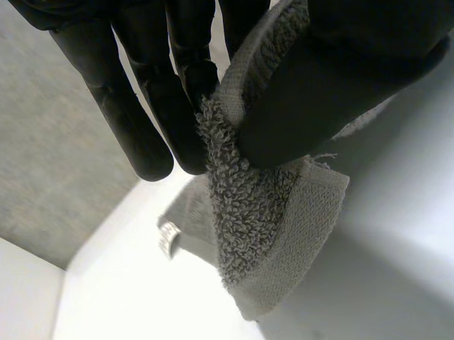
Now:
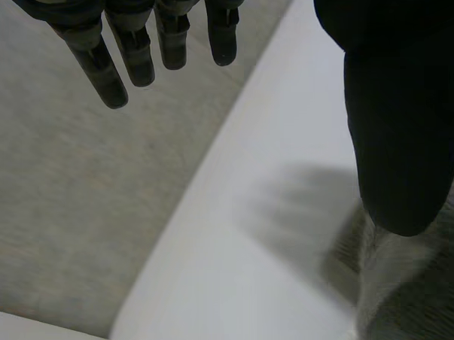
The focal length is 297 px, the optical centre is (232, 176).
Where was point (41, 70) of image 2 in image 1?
[55, 42]
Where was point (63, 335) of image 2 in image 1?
[29, 257]
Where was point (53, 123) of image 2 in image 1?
[56, 86]
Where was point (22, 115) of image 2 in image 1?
[32, 74]
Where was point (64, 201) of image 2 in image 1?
[52, 151]
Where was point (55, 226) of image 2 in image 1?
[40, 169]
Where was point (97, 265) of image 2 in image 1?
[68, 209]
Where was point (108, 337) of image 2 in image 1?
[65, 269]
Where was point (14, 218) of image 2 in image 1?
[8, 155]
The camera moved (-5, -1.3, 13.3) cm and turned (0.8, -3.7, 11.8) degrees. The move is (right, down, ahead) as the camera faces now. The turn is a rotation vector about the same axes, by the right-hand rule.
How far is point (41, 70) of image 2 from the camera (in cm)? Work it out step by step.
In image 1: (55, 42)
Lens distortion: small
With the camera's turn undone = (55, 42) rotated by (-0.8, 3.7, -11.8) degrees = (59, 87)
Shift in x = 59 - 41 = 18 px
Pixels from centre = 59 - 232 = -173 px
Depth = (focal length * move right - pixels from centre * move ahead) / shift = (297 * (-5) - (-173) * 13.3) / 18 = (-1485 - (-2300.9)) / 18 = 815.9 / 18 = 45.3 cm
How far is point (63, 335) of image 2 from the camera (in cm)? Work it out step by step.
In image 1: (29, 257)
Lens distortion: small
With the camera's turn undone = (29, 257) rotated by (-0.8, 3.7, -11.8) degrees = (75, 295)
Shift in y = 295 - 335 = -40 px
Pixels from centre = 295 - 176 = 119 px
Depth = (focal length * move down - pixels from centre * move ahead) / shift = (297 * (-1.3) - 119 * 13.3) / (-40) = (-386.1 - 1582.7) / (-40) = -1968.8 / (-40) = 49.2 cm
